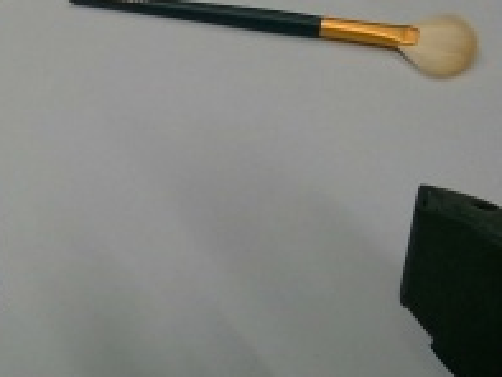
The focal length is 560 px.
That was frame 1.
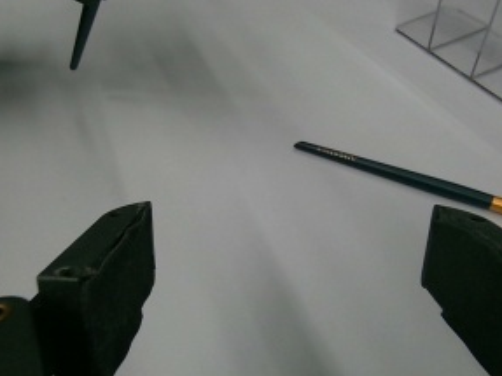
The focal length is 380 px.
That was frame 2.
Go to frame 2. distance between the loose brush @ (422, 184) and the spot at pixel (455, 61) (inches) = 4
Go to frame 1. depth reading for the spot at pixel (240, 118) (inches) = 8
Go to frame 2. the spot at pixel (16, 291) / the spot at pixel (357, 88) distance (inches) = 10
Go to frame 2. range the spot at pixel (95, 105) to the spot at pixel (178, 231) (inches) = 6
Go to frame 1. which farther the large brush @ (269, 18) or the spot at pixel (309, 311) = large brush @ (269, 18)
